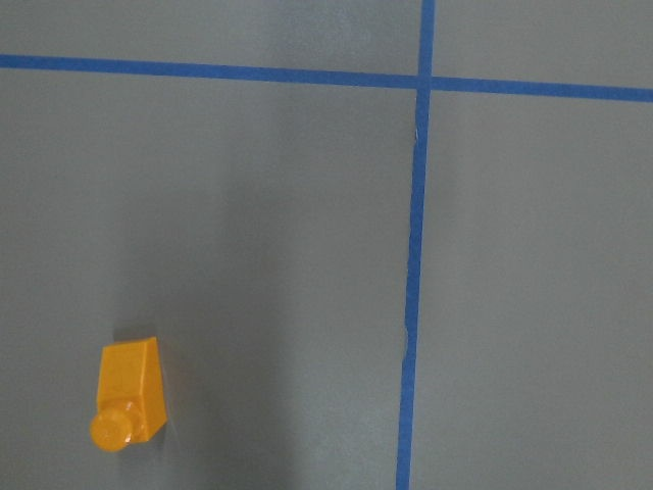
From where this photo was taken, how far away is the orange block seen at (128, 407), in centimeters? -> 30.6 centimetres
is the camera less than 18 centimetres away from the spot at (556, 131) -> nope
Along the viewing direction, how far away is the spot at (614, 252), in centimeters? -> 35.4 centimetres
Judge whether the spot at (588, 405) lies more than 20 centimetres away from the camera. -> yep
Can you tell how far the spot at (483, 324) is from the camera, in centimeters? -> 35.2 centimetres
The spot at (317, 329) — depth, in centimeters? -> 35.0 centimetres
